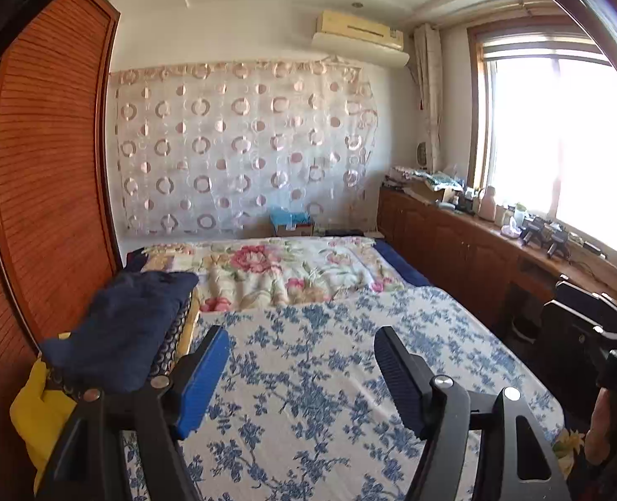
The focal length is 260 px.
d(the wooden counter @ (x=472, y=245), the folded navy clothes @ (x=126, y=329)): 165 cm.
farther one between the bed @ (x=326, y=404) and the rose-patterned quilt @ (x=280, y=270): The rose-patterned quilt.
farther one between the folded navy clothes @ (x=126, y=329) and the wooden counter @ (x=472, y=245): The wooden counter.
distant one of point (x=475, y=94), point (x=490, y=249): Point (x=475, y=94).
camera proximity the circle-patterned curtain @ (x=242, y=149) vs point (x=298, y=354): Point (x=298, y=354).
depth margin point (x=281, y=96) over point (x=488, y=264): 55 cm.
est. distance the bed @ (x=326, y=404) to the rose-patterned quilt @ (x=280, y=270): 90 cm.
camera depth of point (x=326, y=269): 122 cm.
